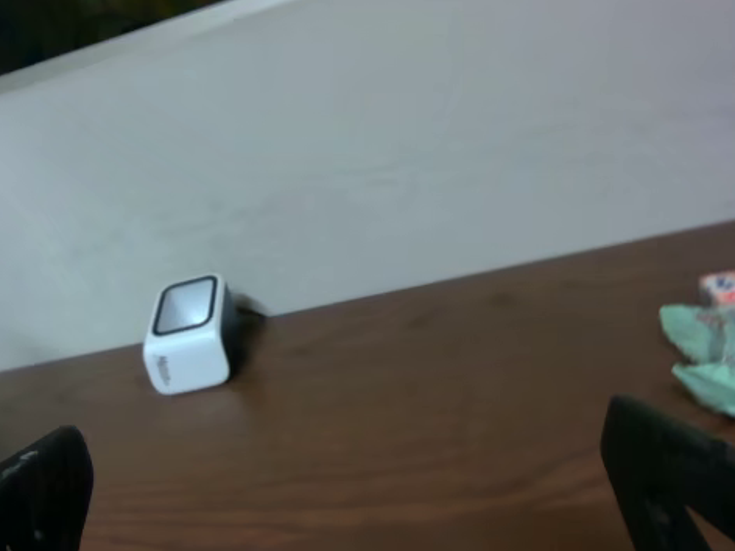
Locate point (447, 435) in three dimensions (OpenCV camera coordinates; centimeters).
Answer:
(6.1, 12.3, 39.5)

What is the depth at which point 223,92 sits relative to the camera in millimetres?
553

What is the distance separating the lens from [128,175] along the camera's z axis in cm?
59.2

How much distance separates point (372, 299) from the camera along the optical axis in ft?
2.11

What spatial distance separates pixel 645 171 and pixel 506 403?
35.8cm

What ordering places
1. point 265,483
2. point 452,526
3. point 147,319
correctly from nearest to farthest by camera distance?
point 452,526
point 265,483
point 147,319

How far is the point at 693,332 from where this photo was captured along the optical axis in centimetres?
41.1

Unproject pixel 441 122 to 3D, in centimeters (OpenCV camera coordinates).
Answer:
(8.2, -17.2, 57.4)

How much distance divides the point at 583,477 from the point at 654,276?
0.961 feet

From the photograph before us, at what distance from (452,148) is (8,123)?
52.4 cm

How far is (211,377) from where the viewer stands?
528 millimetres

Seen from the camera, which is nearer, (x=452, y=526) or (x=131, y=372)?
(x=452, y=526)

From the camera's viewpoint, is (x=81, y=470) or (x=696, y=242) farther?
(x=696, y=242)

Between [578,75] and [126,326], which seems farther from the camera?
[126,326]

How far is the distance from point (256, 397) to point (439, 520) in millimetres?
238

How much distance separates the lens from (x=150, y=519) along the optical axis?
0.38 meters

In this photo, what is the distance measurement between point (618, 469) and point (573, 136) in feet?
1.83

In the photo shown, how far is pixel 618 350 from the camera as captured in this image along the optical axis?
44.3cm

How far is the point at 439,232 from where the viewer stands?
0.63 metres

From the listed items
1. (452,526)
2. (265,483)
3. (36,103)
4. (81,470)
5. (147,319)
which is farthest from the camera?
(147,319)

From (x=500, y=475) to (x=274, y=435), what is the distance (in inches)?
7.62

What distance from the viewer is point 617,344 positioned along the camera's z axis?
17.81 inches

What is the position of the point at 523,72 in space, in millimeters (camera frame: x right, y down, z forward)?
(167, -219, 555)
